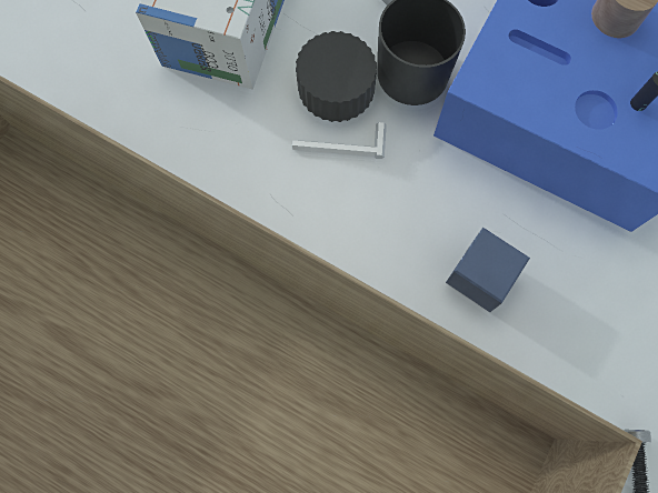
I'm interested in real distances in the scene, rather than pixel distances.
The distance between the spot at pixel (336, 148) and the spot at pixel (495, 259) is 12.8 cm.
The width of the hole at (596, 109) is 2.6 cm.
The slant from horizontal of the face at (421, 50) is 0°.
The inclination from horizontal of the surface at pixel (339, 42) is 0°.
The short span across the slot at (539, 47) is 1.0 cm.
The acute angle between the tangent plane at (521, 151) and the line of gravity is 0°.
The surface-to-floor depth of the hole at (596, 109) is 0.5 cm.
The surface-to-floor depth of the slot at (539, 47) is 0.7 cm.
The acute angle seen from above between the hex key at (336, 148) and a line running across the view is 5°.
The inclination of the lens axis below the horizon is 74°.
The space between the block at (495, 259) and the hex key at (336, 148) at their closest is 8.0 cm.
